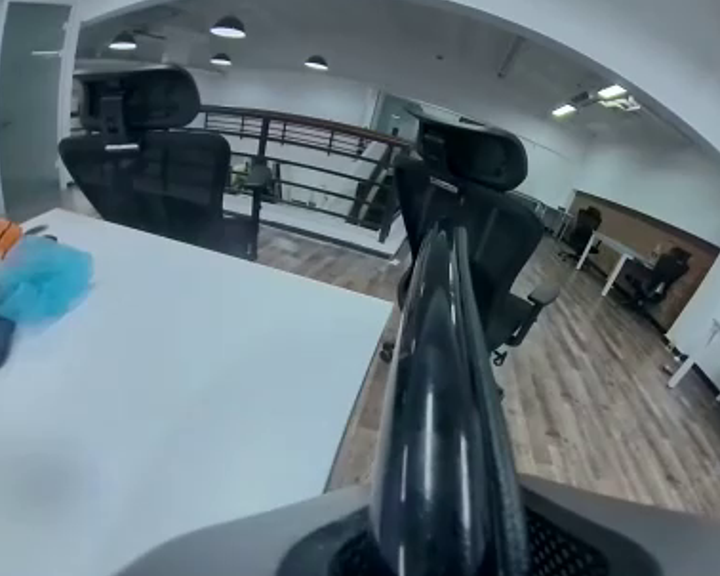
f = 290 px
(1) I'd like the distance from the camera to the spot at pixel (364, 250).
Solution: 2712 mm from the camera.
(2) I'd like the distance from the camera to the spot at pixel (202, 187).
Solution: 867 mm from the camera.
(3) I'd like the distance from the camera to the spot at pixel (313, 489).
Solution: 203 mm from the camera.
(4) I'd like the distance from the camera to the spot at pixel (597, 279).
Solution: 3880 mm from the camera.
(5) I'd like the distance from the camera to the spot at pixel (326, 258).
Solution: 2491 mm from the camera.
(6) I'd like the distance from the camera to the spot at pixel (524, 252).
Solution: 670 mm from the camera.
